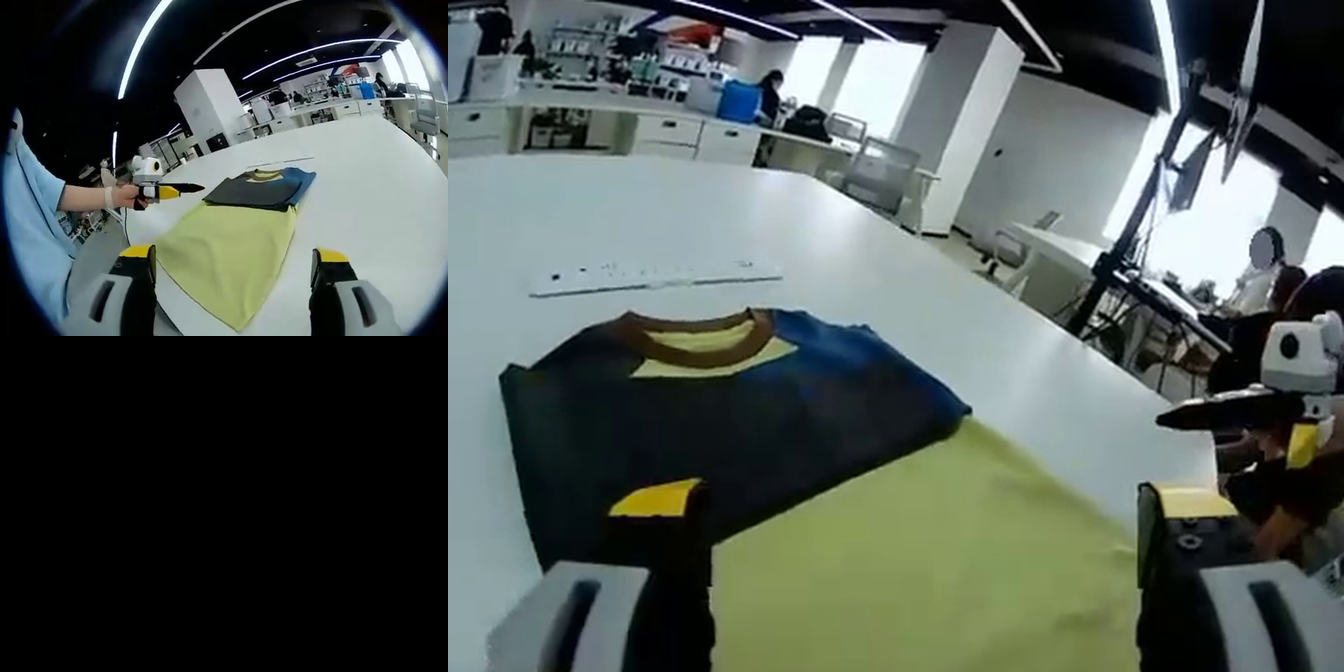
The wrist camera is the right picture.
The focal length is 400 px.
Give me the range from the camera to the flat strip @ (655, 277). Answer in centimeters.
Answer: About 34.2 cm
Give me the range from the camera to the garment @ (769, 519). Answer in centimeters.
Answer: About 18.7 cm
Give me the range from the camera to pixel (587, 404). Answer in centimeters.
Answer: About 18.6 cm
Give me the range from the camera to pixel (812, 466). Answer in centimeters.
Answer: About 22.9 cm
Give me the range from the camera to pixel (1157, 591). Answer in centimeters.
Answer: About 6.1 cm
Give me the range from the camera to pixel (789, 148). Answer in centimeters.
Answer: About 253.0 cm
